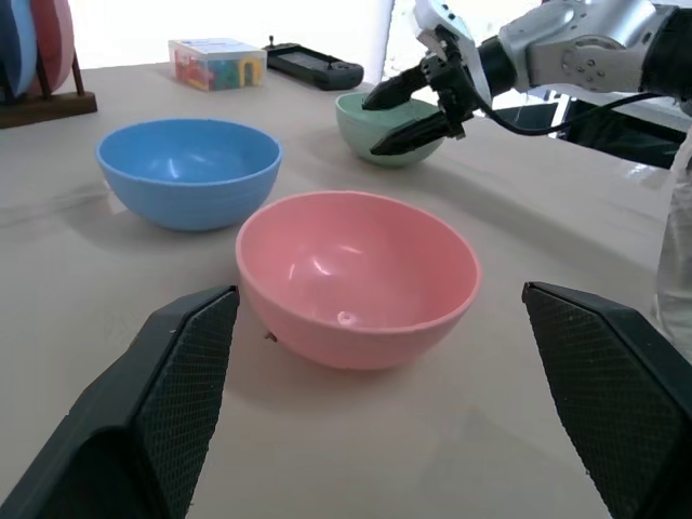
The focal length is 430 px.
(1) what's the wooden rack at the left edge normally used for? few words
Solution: Holding plates upright
(2) Compare the spot at 360,302 with the spot at 600,201: which one is closer to the camera? Format: JSON
Solution: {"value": "spot at 360,302"}
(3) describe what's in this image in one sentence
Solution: A wrist camera view of a light tabletop with a pink bowl between the open gripper fingers, a blue bowl and a green bowl behind it, another robot arm reaching to the green bowl, and a plate rack and a clear box further back.
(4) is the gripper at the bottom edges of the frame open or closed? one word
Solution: Open
(5) How much is the distance from the green bowl near 371,129 to the spot at 344,417? In mm, please. Format: JSON
Solution: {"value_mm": 315}
(6) What's the 3D distance the spot at 360,302 to the spot at 513,196? In mm, please. Format: JSON
Solution: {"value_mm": 249}
(7) Do you think the green bowl near 371,129 or the spot at 105,314 is closer to the camera? Format: JSON
Solution: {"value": "spot at 105,314"}
